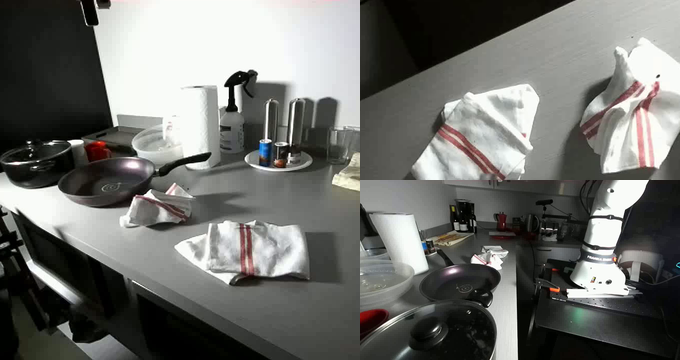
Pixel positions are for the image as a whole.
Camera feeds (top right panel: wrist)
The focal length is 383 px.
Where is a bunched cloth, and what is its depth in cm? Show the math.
Pixel: (640, 115)
Edge pixels: (600, 167), (670, 55)
Span in pixels = √((670 − 600)² + (167 − 55)²) = 132 px
True span ≈ 19.2 cm
Distance = focal length × true span ÷ span in pixels = 383 × 19.2 ÷ 132 = 55.7 cm
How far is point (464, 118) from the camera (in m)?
0.63
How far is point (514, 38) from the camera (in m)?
0.59
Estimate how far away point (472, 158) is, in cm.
65.3
